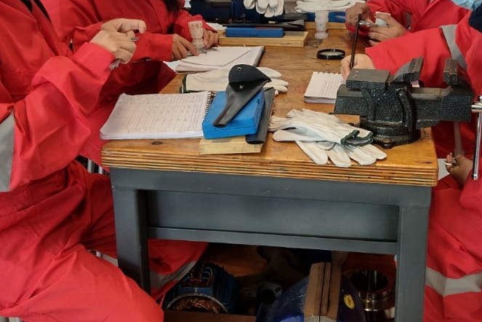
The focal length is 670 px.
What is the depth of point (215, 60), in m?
1.922
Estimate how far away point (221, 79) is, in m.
1.704
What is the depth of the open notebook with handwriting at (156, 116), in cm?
141.1
